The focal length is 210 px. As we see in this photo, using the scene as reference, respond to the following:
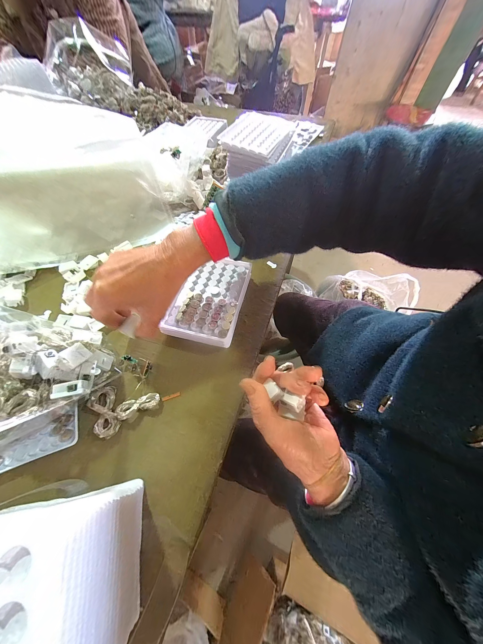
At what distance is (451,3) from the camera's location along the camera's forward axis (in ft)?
3.476

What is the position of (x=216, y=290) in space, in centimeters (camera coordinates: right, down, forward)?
(-3.5, -4.4, 29.2)

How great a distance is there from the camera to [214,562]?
692 millimetres

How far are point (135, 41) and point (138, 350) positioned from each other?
1398 mm

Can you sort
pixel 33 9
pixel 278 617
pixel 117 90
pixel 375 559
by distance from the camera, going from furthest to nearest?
pixel 33 9, pixel 117 90, pixel 278 617, pixel 375 559

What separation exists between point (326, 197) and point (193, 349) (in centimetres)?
22.2

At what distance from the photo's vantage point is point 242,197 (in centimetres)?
19.3

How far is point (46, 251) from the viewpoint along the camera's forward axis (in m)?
0.356

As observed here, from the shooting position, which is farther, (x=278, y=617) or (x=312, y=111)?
(x=312, y=111)

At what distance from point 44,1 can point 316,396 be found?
1489 millimetres

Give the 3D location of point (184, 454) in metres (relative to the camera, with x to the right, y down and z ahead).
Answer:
(-0.060, 0.140, 0.222)

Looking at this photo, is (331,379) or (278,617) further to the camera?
(278,617)

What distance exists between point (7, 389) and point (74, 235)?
288 mm

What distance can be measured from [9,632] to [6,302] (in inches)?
14.61

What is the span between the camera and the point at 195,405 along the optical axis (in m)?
0.244

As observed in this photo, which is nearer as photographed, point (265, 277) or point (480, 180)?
point (480, 180)

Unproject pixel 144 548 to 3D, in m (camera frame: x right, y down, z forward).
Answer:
(-0.086, 0.202, 0.188)

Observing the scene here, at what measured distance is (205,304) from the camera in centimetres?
27.6

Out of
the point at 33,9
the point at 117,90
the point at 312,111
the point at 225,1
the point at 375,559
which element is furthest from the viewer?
the point at 312,111

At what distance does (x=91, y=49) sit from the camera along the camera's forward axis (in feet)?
1.949

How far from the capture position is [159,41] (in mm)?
1544

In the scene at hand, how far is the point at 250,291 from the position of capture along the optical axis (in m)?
0.323

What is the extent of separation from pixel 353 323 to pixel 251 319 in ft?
0.880
